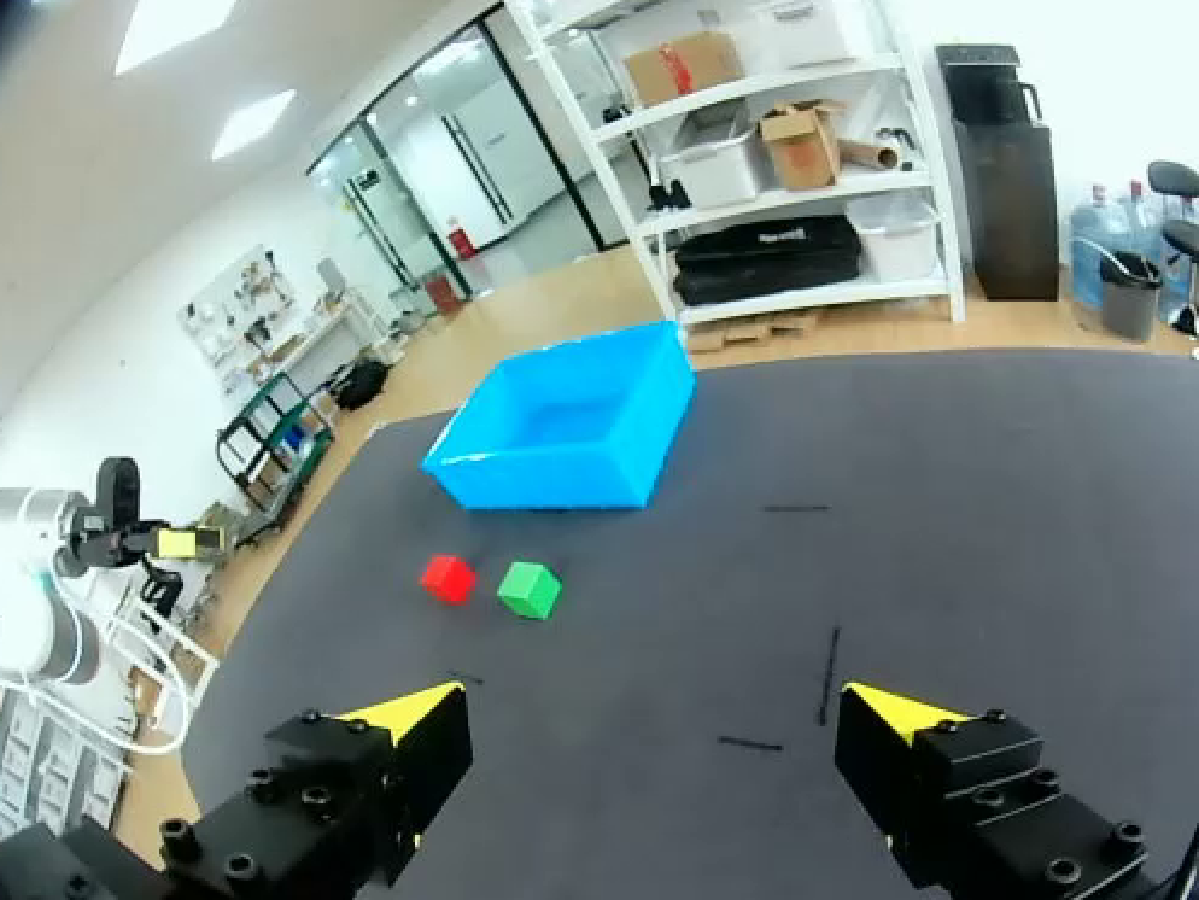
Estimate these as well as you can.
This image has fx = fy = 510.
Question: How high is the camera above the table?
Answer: 266 mm.

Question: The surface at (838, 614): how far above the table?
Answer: 0 mm.

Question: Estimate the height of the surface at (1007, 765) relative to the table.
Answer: 178 mm.

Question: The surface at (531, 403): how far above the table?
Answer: 21 mm.

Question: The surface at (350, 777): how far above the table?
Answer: 216 mm.

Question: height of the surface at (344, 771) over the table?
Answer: 217 mm.

